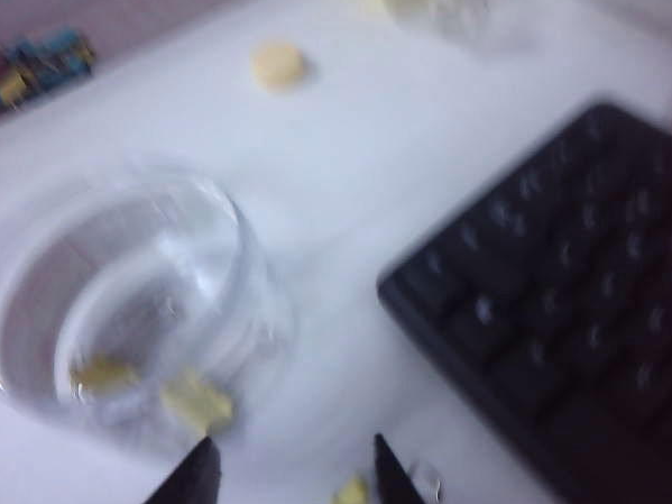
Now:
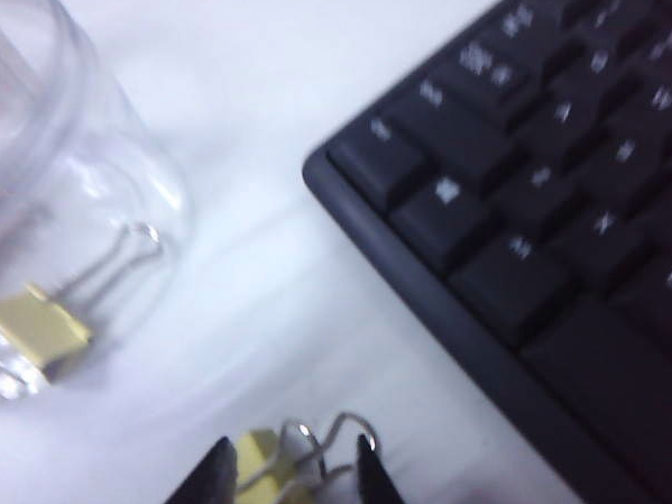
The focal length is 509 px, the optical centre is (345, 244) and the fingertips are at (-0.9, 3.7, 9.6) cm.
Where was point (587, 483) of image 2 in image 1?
out of view
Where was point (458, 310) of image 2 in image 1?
[492, 395]
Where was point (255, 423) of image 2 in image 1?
[356, 469]
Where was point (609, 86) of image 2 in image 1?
[596, 241]
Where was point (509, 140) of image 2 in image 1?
[526, 276]
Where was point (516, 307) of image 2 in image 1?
[532, 394]
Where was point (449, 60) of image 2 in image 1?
[481, 214]
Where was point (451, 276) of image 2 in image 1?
[487, 372]
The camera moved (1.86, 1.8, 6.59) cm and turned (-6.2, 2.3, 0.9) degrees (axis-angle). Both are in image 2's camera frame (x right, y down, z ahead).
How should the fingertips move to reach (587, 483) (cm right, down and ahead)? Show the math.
In image 1: out of view, so can't triangulate
Estimated depth ≈ 10.9 cm
Right of the camera = (x - centre x) × depth / focal length = (587 - 345) × 10.9 / 509 = 5.2 cm
Down from the camera = (y - centre y) × depth / focal length = (483 - 244) × 10.9 / 509 = 5.1 cm
Offset = (right, down, depth) - fingertips = (5.2, 5.1, 10.9) - (-0.9, 3.7, 9.6) = (6.1, 1.4, 1.3) cm
Between the fingers? no
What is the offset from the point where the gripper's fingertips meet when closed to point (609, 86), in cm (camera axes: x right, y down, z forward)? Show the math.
In image 1: (596, 241)
Lens distortion: small
Without the rotation = (596, 241) rotated by (6.2, -2.3, -0.9) degrees = (572, 182)
Disparity in y = 182 - 86 = 96 px
Pixels from centre = 182 - 244 = -62 px
Depth = (focal length × move down - pixels from centre × move ahead) / disparity = (509 × 1.8 - (-62) × 6.59) / 96 = (916.2 - (-408.58)) / 96 = 1324.78 / 96 = 13.8 cm
Right of the camera = (x - centre x) × depth / focal length = (609 - 345) × 13.8 / 509 = 7.2 cm
Down from the camera = (y - centre y) × depth / focal length = (86 - 244) × 13.8 / 509 = -4.3 cm
Offset = (right, down, depth) - fingertips = (7.2, -4.3, 13.8) - (-0.9, 3.7, 9.6) = (8.1, -8.0, 4.2) cm
Between the fingers? no
